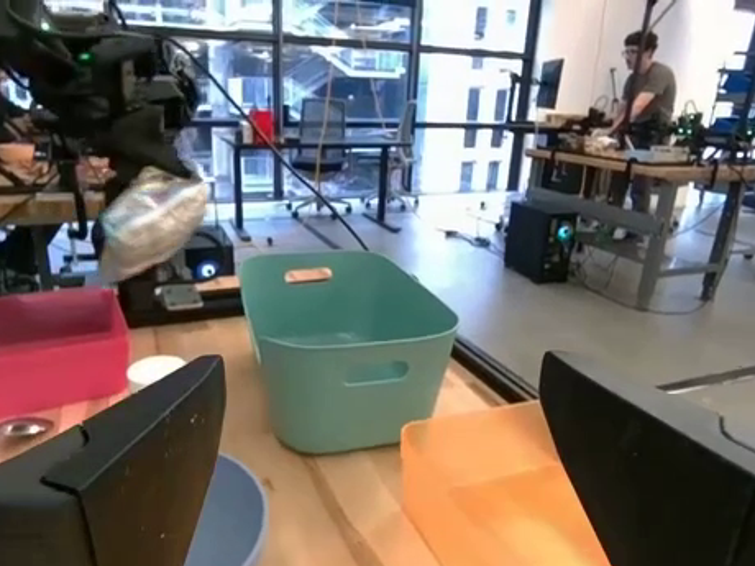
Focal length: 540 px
Input: I'm trying to aim at the blue bowl at column 233, row 522 — tell me the sideways and up/down shift. Round it.
Output: 8 cm left, 21 cm down.
Input: Tell me how much farther the gripper must advance to line up with the blue bowl at column 233, row 522. Round it.
Output: 18 cm.
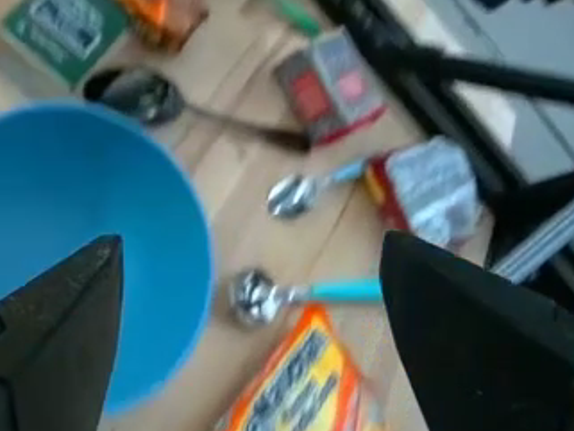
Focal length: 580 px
Input: Tell me how much farther the gripper must advance to line up with the blue bowl at column 56, row 177. Round it.
Output: 20 cm.
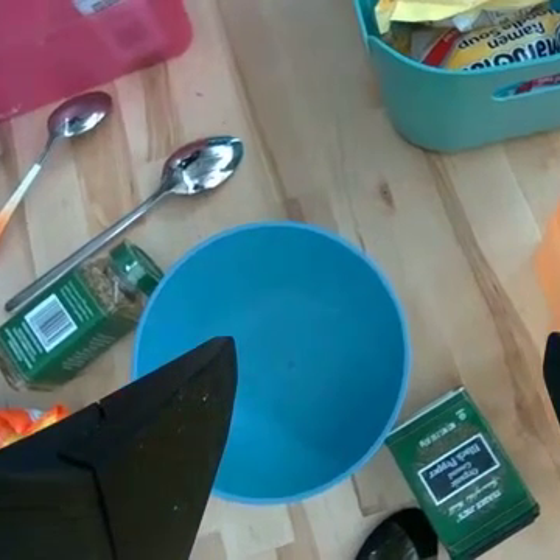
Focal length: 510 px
Input: Tell me how much farther the gripper must advance to line up with the spoon at column 80, row 114. Round it.
Output: 31 cm.
